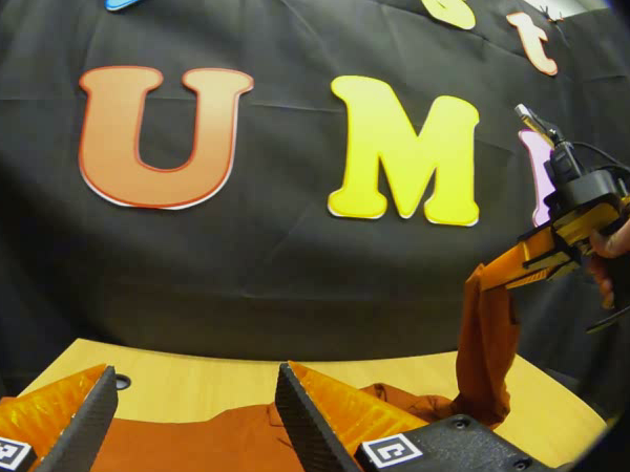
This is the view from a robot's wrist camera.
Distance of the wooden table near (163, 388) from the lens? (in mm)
477 mm

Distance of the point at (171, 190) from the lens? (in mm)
521 mm

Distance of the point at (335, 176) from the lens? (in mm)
591 mm

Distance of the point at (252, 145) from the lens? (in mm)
550 mm

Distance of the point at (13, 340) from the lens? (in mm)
472 mm

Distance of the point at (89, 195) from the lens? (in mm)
482 mm

